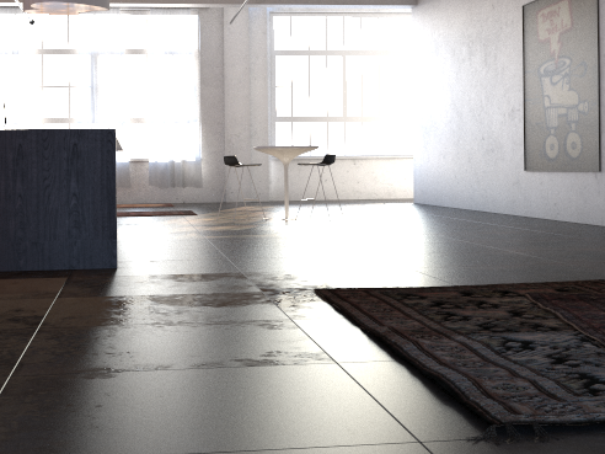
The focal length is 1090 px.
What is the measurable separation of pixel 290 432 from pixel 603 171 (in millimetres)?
9461

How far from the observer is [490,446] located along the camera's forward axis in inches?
105

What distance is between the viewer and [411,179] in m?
22.1

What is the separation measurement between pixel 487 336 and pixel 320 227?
8073mm

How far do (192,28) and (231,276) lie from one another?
49.3 feet

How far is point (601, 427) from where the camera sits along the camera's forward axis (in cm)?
284

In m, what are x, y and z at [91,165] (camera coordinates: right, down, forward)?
(-1.45, -0.42, 7.43)

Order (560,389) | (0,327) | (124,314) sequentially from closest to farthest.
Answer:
(560,389), (0,327), (124,314)

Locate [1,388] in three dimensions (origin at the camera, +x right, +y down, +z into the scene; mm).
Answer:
(-943, 504, 3435)

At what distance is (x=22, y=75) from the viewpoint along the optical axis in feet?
67.6

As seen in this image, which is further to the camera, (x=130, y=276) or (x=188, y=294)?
(x=130, y=276)

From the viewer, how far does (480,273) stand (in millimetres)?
6800

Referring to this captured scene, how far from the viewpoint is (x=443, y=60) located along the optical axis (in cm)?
1743

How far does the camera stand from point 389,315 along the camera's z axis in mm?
4810

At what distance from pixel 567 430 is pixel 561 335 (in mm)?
1405

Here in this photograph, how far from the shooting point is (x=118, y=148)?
39.4ft

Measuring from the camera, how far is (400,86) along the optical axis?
22025mm

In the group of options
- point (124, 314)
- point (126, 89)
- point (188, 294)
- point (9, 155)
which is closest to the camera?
point (124, 314)

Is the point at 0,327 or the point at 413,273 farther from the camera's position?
the point at 413,273

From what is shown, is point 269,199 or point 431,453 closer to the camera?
point 431,453

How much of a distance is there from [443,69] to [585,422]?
49.3 ft

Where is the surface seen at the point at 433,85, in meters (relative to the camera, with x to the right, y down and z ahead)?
(2.18, -2.36, 18.05)

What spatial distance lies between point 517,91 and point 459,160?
107 inches
